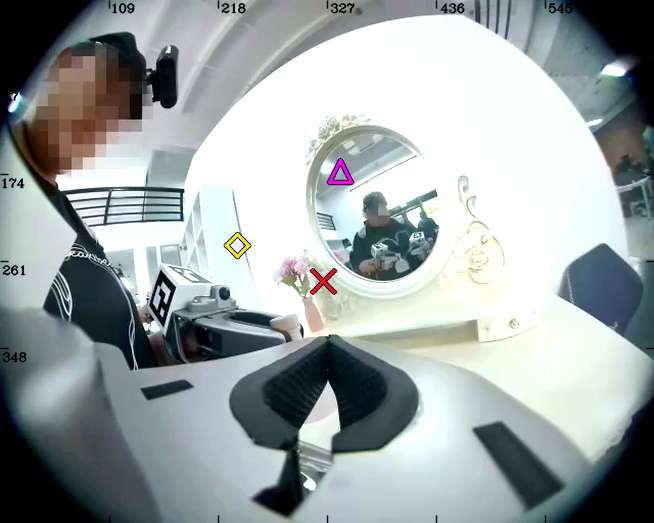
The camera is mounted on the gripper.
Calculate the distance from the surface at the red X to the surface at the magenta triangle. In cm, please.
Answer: 43.9 cm.
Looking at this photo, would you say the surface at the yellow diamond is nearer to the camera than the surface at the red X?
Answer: No.
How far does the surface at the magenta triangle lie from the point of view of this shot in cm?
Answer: 54.9 cm.
